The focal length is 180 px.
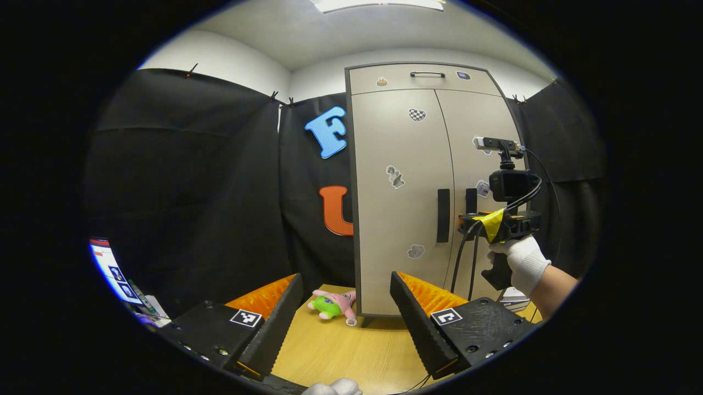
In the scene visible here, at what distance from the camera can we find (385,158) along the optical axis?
458mm

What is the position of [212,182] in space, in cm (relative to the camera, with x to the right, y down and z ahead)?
(-66.1, -9.4, 65.3)

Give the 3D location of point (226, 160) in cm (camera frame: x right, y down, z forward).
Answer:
(-63.6, -23.2, 72.0)

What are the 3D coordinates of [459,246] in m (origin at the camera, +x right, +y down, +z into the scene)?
(0.286, 0.138, 0.383)

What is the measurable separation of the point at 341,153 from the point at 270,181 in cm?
47.6

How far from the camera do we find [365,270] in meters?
0.481

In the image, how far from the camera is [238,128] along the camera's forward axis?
2.505 feet

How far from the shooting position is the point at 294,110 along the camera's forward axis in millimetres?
1073

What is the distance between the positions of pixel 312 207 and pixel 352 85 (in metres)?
0.807

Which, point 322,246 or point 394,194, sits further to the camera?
point 322,246

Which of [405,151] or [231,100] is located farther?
[231,100]

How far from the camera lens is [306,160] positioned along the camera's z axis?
106.0 cm

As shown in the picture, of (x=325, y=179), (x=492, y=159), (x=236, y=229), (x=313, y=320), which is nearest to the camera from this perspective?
(x=492, y=159)

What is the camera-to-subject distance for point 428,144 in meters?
0.411

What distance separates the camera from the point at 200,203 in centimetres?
58.8

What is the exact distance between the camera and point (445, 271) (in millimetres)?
400

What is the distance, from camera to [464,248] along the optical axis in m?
0.374

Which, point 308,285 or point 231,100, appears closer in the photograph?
point 231,100

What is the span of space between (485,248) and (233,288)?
108.4 centimetres

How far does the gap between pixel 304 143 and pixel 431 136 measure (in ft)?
2.835

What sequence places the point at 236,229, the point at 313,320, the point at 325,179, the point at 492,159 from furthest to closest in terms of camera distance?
1. the point at 325,179
2. the point at 236,229
3. the point at 313,320
4. the point at 492,159

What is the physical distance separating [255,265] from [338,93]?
1.349 m

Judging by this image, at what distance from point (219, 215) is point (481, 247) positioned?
1.032m
